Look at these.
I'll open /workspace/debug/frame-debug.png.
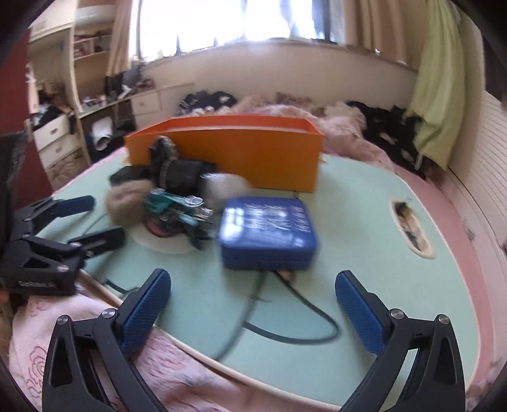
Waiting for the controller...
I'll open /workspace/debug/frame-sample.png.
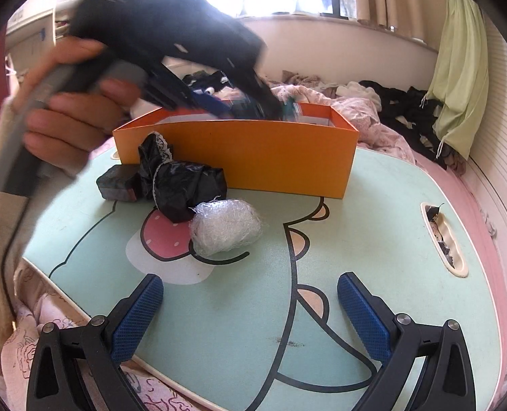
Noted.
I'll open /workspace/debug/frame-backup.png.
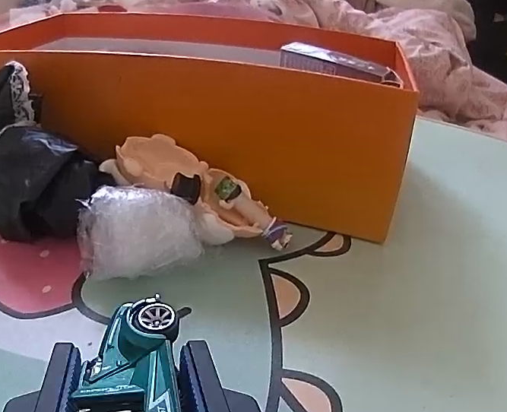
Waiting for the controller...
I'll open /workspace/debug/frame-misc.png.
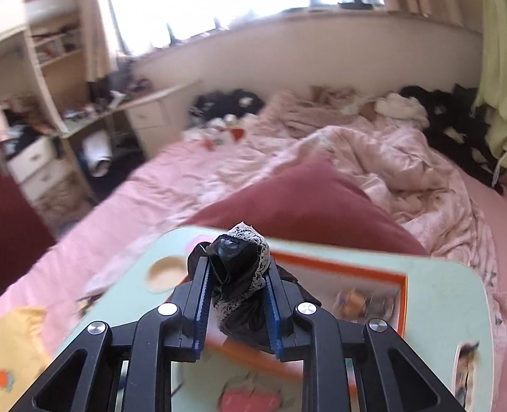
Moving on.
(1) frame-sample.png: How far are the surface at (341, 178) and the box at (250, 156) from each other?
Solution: 8.0cm
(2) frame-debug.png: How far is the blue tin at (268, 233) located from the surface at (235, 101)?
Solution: 139.4cm
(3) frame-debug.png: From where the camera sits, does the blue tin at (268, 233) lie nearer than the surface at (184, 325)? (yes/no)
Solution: no
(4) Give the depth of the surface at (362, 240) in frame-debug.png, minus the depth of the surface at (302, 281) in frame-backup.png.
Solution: -2.6cm
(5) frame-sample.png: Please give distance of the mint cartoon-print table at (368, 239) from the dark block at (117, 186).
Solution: 22.2cm
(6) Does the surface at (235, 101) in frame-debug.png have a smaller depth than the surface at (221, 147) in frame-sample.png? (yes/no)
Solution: no
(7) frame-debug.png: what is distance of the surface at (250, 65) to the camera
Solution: 112.1cm
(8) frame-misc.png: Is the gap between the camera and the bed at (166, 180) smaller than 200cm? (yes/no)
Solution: yes
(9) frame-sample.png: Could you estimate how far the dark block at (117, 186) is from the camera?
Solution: 16.5cm
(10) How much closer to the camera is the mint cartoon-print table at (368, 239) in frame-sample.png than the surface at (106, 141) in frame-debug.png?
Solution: 112.0cm
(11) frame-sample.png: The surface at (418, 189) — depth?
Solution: 20.5cm
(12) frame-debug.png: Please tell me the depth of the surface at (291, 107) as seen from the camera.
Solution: 65.1cm
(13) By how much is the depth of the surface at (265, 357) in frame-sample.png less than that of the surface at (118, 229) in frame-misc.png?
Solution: 69.6cm
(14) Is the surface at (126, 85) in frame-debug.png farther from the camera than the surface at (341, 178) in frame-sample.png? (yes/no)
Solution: yes
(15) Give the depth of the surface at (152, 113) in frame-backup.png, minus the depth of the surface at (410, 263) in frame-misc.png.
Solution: -9.4cm
